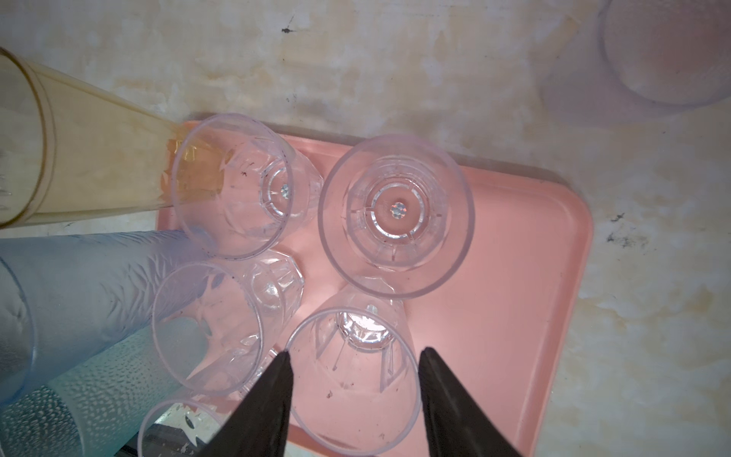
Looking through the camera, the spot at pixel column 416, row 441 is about 23.5cm away.
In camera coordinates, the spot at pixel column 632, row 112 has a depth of 13.6cm.
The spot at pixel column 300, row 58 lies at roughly 23.7cm from the camera.
